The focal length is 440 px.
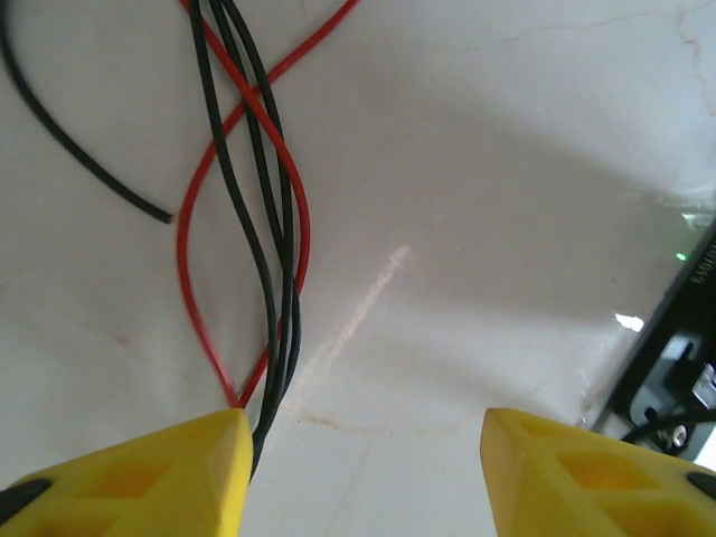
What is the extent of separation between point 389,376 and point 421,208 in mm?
67

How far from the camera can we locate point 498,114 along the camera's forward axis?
0.569 feet

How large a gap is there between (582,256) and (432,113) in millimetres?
99

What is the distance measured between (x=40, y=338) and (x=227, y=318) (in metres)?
0.05

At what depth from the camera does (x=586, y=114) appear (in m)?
0.19

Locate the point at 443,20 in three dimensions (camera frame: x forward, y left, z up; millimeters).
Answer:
(160, -31, 90)

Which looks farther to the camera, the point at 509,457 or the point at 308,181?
the point at 308,181

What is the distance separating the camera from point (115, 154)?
0.424 feet

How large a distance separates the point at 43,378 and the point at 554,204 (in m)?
0.20

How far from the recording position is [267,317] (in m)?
0.15

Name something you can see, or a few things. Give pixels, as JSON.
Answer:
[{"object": "cables", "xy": [274, 224]}]

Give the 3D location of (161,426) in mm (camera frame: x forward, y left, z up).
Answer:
(145, 66, -53)

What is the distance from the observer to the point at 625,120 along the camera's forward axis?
0.648 ft

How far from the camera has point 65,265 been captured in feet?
0.42

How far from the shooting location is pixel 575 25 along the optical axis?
0.18 meters

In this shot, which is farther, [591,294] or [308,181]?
[591,294]

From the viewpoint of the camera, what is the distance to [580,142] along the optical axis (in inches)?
7.49

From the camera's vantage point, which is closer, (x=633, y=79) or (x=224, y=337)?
(x=224, y=337)
